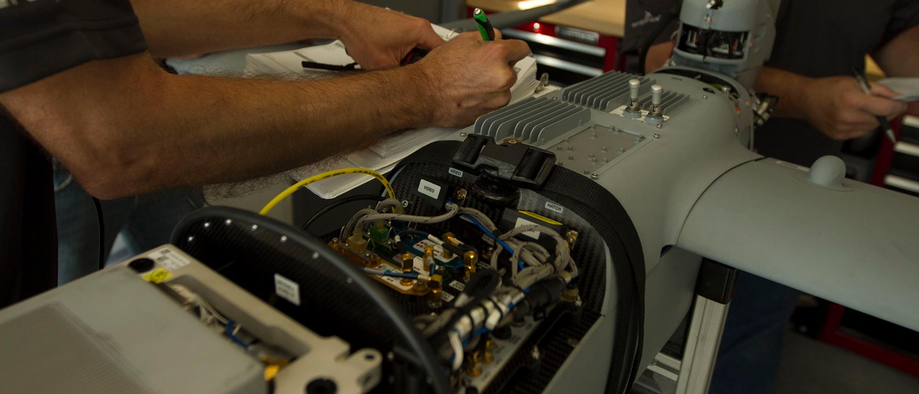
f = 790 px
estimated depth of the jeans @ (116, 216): 92 centimeters.
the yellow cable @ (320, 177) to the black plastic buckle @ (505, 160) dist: 14 centimeters.
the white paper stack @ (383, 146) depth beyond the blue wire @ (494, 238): 14 centimeters.
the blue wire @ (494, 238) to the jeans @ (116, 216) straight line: 54 centimeters.
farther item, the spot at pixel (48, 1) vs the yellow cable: The yellow cable.
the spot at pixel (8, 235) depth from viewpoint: 60 centimeters.
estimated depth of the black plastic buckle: 58 centimeters.
